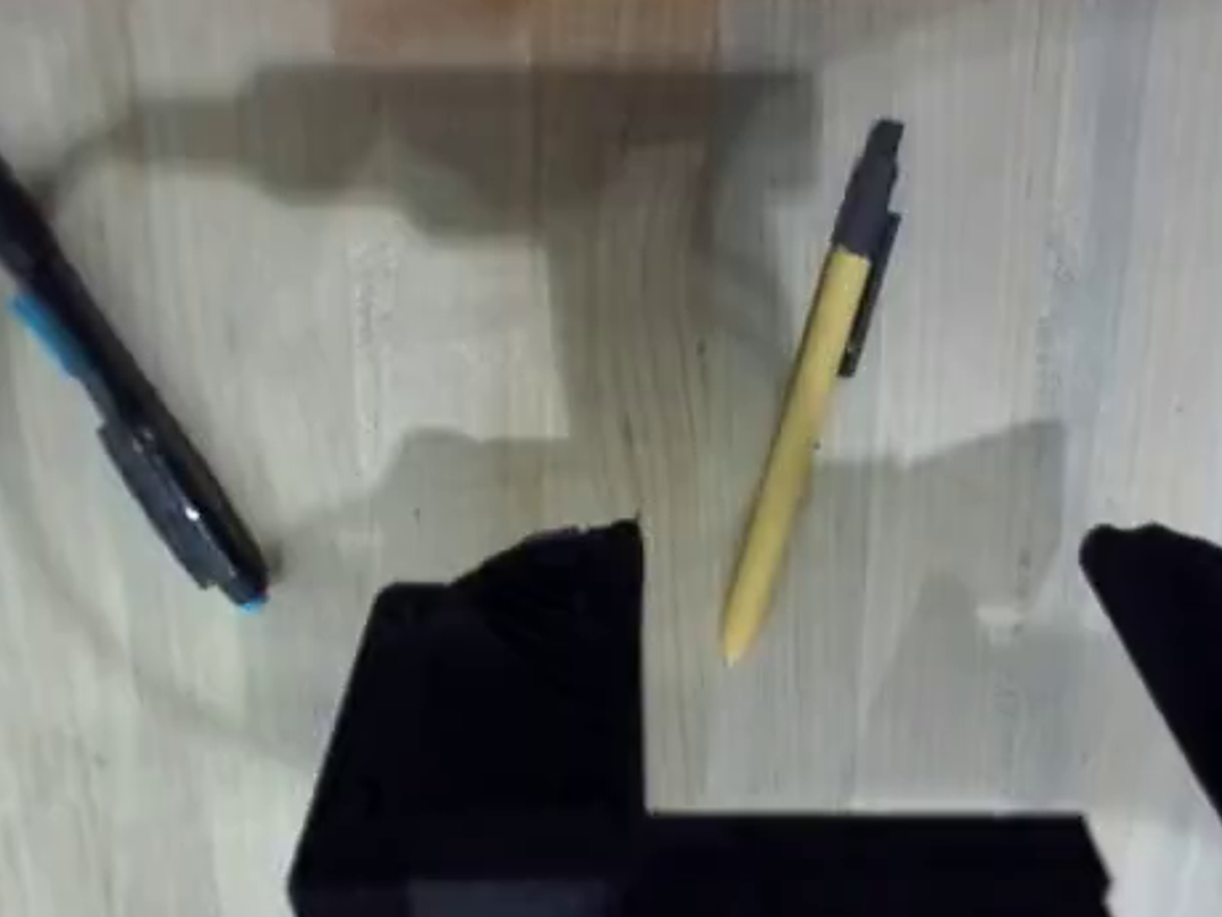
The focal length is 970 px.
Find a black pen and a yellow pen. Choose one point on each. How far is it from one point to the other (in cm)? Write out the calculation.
Black pen: at (83, 346), depth ≈ 22.8 cm
Yellow pen: at (808, 400), depth ≈ 25.5 cm
Difference across the image ≈ 17.6 cm
Depth difference = 25.5 − 22.8 = 2.7 cm
Distance = √(difference across the image² + depth difference²) = √(17.6² + 2.7²) = 17.8 cm
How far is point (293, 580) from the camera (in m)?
0.25
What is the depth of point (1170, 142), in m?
0.26
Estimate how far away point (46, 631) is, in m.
0.25
